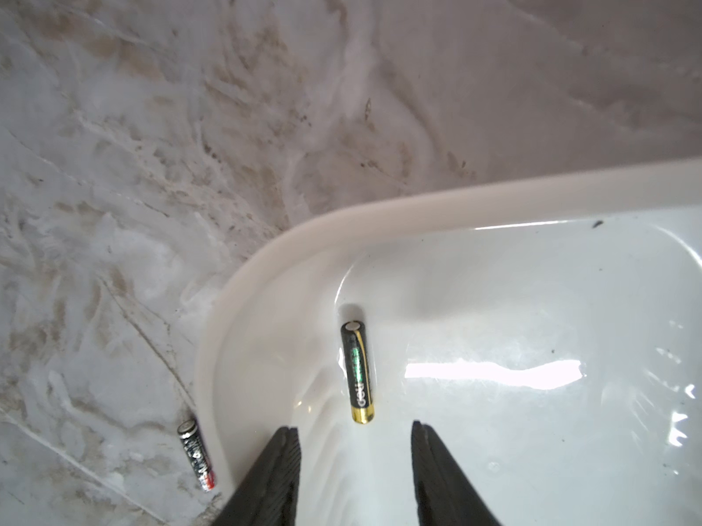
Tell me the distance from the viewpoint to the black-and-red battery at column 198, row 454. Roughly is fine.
0.17 metres, roughly.
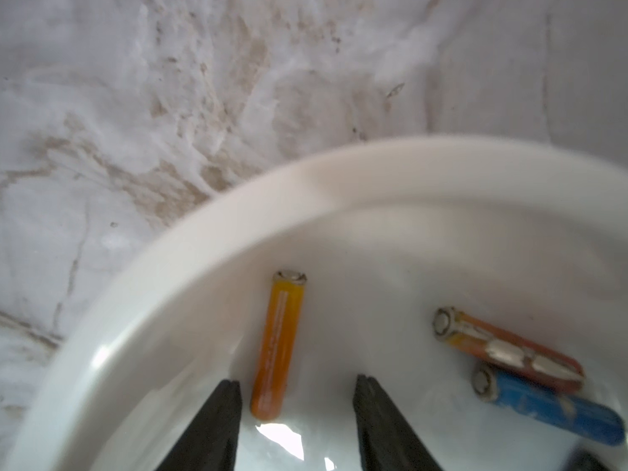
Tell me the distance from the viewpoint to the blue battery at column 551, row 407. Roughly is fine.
0.09 metres, roughly.
